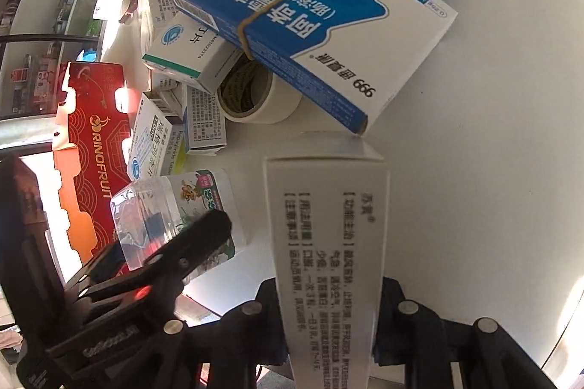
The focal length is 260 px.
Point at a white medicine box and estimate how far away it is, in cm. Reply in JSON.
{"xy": [326, 209], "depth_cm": 5.7}
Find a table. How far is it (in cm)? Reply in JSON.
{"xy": [523, 114], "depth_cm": 10.3}
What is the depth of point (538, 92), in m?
0.096
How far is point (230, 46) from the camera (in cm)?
10.5
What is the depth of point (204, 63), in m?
0.100
